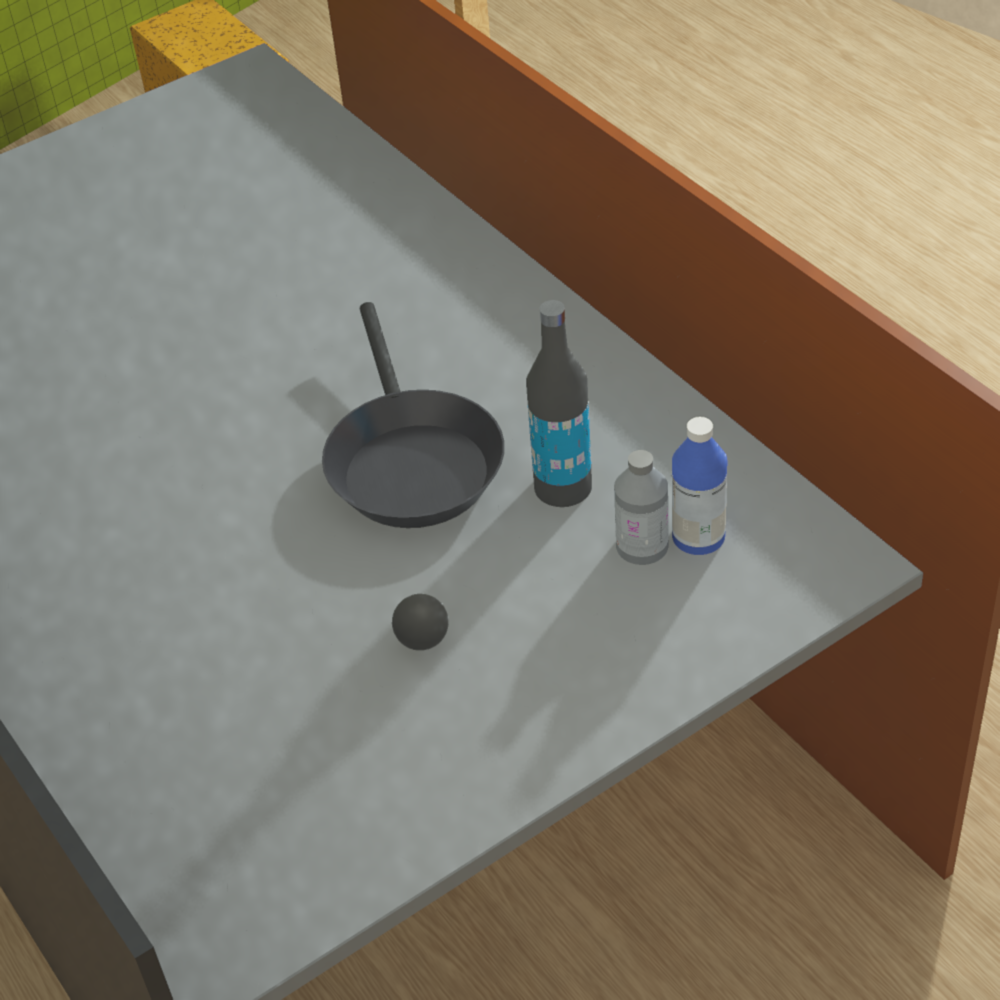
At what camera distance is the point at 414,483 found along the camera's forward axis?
96.52 inches

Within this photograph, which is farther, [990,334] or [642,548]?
[990,334]

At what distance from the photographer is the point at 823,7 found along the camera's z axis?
4694 mm

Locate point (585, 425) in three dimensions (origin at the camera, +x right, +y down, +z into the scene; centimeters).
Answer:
(10.7, -9.3, 233.1)

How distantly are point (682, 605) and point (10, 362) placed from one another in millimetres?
1065

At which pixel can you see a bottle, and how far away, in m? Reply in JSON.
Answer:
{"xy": [699, 491], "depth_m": 2.253}

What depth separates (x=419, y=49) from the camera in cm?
307.9

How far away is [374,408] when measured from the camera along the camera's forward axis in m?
2.512

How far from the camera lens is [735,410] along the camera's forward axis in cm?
276.8

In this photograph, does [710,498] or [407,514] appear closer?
[710,498]

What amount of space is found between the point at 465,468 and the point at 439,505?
7.4cm

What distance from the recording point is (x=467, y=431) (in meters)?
2.505

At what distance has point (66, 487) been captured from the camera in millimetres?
2497

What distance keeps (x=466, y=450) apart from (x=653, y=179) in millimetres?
500

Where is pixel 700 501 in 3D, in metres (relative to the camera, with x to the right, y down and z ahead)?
(0.243, 0.002, 2.265)

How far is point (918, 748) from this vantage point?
9.124ft

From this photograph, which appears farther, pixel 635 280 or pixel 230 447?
pixel 635 280

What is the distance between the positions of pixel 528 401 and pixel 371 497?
0.267 meters
